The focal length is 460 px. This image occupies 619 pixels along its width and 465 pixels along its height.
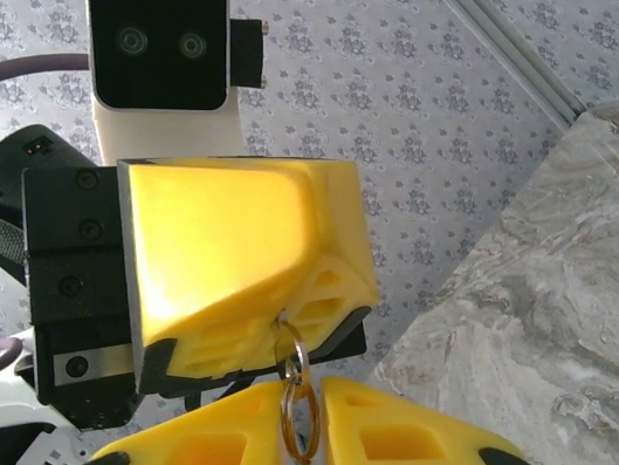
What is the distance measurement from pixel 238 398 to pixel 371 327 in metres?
0.721

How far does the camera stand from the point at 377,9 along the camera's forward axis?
0.737 m

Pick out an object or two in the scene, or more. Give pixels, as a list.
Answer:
- key ring [297,412]

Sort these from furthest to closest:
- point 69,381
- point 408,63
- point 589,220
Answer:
point 408,63, point 589,220, point 69,381

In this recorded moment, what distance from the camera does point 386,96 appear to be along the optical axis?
752 mm

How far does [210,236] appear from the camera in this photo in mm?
79

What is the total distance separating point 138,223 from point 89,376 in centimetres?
7.2

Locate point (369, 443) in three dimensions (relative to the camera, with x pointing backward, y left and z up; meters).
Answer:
(-0.070, -0.009, -0.032)

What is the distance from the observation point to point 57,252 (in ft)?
0.420

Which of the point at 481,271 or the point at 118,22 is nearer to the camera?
the point at 118,22

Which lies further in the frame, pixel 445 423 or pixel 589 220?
pixel 589 220

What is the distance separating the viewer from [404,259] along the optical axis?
781 mm

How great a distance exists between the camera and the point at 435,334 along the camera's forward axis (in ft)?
2.142

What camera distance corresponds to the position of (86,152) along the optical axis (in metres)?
0.663

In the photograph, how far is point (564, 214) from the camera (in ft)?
1.999

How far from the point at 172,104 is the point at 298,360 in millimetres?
98

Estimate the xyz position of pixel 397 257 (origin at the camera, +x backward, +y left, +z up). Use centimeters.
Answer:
(-77.9, -14.8, -4.1)

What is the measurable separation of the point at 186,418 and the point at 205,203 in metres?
0.036
